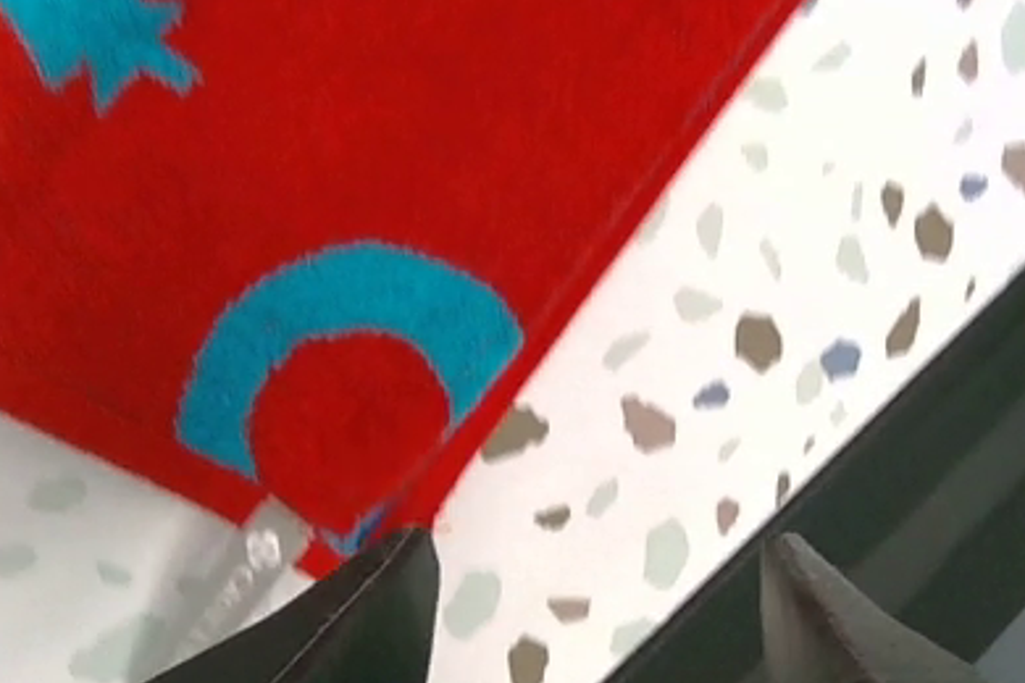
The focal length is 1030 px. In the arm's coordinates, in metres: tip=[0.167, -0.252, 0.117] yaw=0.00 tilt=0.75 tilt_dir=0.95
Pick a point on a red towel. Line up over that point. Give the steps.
Red towel: pixel (269, 148)
Spot straight below the gripper: (406, 394)
Gap right in the image ≈ -0.025 m
Gap up in the image ≈ 0.054 m
Image right, in the arm's axes = (cos(yaw), sin(yaw)) = (cos(0.00), sin(0.00)) = (1.000, 0.000)
Image up, in the arm's axes = (-sin(yaw), cos(yaw)) = (0.000, 1.000)
Move = gap right * image right + gap up * image up = -0.025 * (1.000, 0.000) + 0.054 * (0.000, 1.000) = (-0.025, 0.054) m
New position = tip + move = (0.167, -0.252) + (-0.025, 0.054) = (0.142, -0.198) m
Distance to move = sqrt((-0.025)^2 + 0.054^2) = 0.060 m
Already lined up (within 0.02 m)? 0.060 >= 0.02, so no
